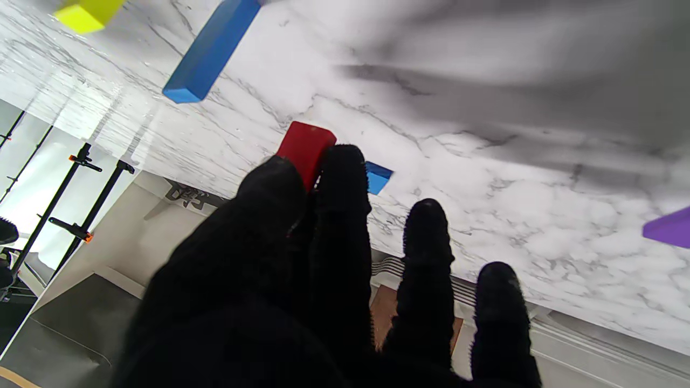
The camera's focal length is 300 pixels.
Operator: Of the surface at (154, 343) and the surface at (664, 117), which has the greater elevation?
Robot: the surface at (154, 343)
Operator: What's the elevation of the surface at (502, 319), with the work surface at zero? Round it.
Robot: 3 inches
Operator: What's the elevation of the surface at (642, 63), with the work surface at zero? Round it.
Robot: 0 inches
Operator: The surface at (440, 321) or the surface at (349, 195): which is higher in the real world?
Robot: the surface at (440, 321)
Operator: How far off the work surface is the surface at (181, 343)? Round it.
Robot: 4 inches
